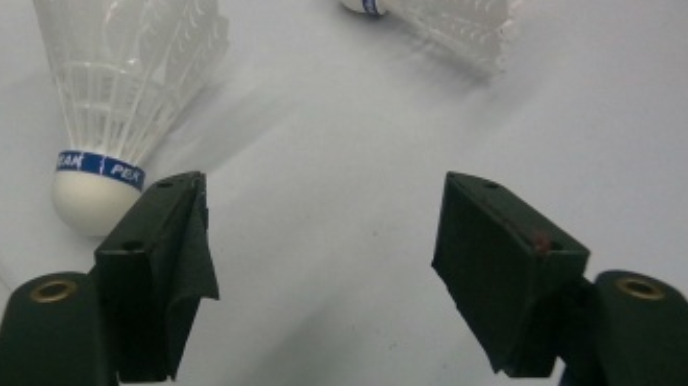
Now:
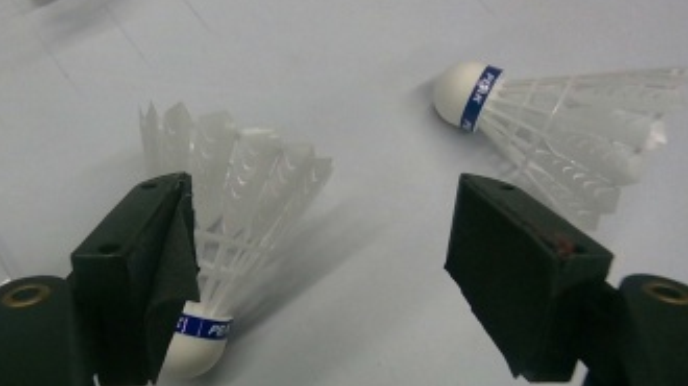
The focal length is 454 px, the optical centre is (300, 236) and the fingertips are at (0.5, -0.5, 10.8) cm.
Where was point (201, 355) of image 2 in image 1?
[112, 201]
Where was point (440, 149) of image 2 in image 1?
[351, 35]
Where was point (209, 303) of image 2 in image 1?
[111, 142]
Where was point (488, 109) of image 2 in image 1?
out of view
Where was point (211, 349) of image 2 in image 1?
[122, 194]
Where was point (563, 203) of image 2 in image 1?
[466, 56]
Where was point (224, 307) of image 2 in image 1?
[128, 151]
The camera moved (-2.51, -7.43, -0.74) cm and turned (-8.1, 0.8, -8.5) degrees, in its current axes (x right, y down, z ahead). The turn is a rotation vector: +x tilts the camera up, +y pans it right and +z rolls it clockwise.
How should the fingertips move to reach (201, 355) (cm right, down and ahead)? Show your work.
Match in image 1: (112, 201)
Lens distortion: small
With the camera's turn undone = (112, 201) rotated by (8.1, -0.8, 8.5) degrees = (112, 106)
Parallax in y = 106 − 355 = -249 px
Pixels from centre = 106 − 236 = -130 px
Depth = (focal length × move down − pixels from centre × move ahead) / parallax = (454 × (-7.43) − (-130) × (-0.74)) / (-249) = (-3373.22 − 96.2) / (-249) = -3469.42 / (-249) = 13.9 cm
Right of the camera = (x − centre x) × depth / focal length = (201 − 300) × 13.9 / 454 = -3.0 cm
Down from the camera = (y − centre y) × depth / focal length = (355 − 236) × 13.9 / 454 = 3.6 cm
From the fingertips = (right, down, depth) − fingertips = (-3.0, 3.6, 13.9) − (0.5, -0.5, 10.8) = (-3.5, 4.1, 3.1) cm
Between the fingers? no
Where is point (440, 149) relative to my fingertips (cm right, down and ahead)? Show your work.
Match in image 1: (351, 35)
Lens distortion: small
With the camera's turn undone = (351, 35) rotated by (8.1, -0.8, 8.5) degrees = (385, -36)
Parallax in y = -36 − 149 = -185 px
Pixels from centre = -36 − 236 = -272 px
Depth = (focal length × move down − pixels from centre × move ahead) / parallax = (454 × (-7.43) − (-272) × (-0.74)) / (-185) = (-3373.22 − 201.28) / (-185) = -3574.5 / (-185) = 19.3 cm
Right of the camera = (x − centre x) × depth / focal length = (440 − 300) × 19.3 / 454 = 6.0 cm
Down from the camera = (y − centre y) × depth / focal length = (149 − 236) × 19.3 / 454 = -3.7 cm
From the fingertips = (right, down, depth) − fingertips = (6.0, -3.7, 19.3) − (0.5, -0.5, 10.8) = (5.5, -3.2, 8.5) cm
Between the fingers? no
